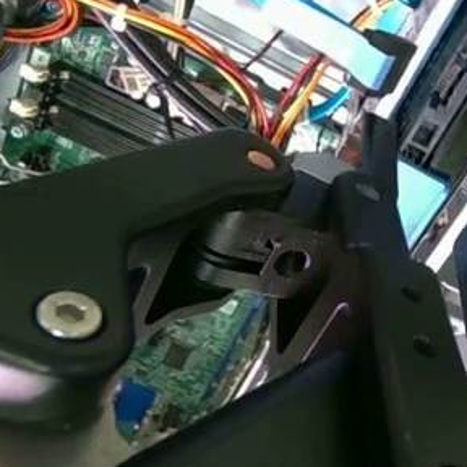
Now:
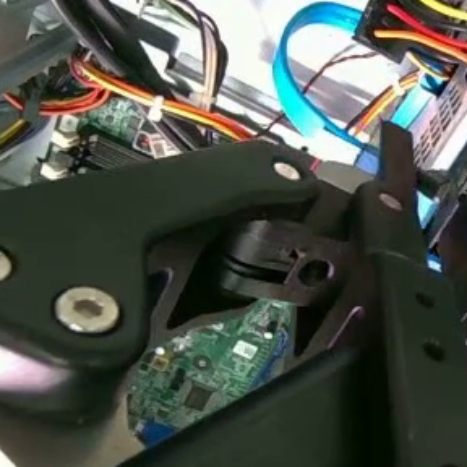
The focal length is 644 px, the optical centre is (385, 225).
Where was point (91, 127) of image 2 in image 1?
[63, 63]
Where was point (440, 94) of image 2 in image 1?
[417, 7]
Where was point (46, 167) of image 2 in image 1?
[15, 103]
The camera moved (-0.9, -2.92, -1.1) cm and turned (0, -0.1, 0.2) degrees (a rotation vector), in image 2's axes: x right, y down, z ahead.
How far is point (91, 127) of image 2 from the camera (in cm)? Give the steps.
Match in image 1: (63, 63)
Lens distortion: small
With the camera's turn undone = (63, 63) rotated by (0, 0.1, -0.2) degrees = (64, 64)
Shift in y = 64 - 127 = -63 px
Pixels from centre = 64 - 225 = -161 px
Depth = (focal length * move down - pixels from centre * move ahead) / shift = (644 * (-2.92) - (-161) * (-1.1)) / (-63) = (-1880.48 - 177.1) / (-63) = -2057.58 / (-63) = 32.7 cm
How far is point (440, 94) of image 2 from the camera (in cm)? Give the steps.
Match in image 1: (417, 7)
Lens distortion: small
With the camera's turn undone = (417, 7) rotated by (0, 0.1, -0.2) degrees = (417, 7)
Shift in y = 7 - 94 = -87 px
Pixels from centre = 7 - 225 = -218 px
Depth = (focal length * move down - pixels from centre * move ahead) / shift = (644 * (-2.92) - (-218) * (-1.1)) / (-87) = (-1880.48 - 239.8) / (-87) = -2120.28 / (-87) = 24.4 cm
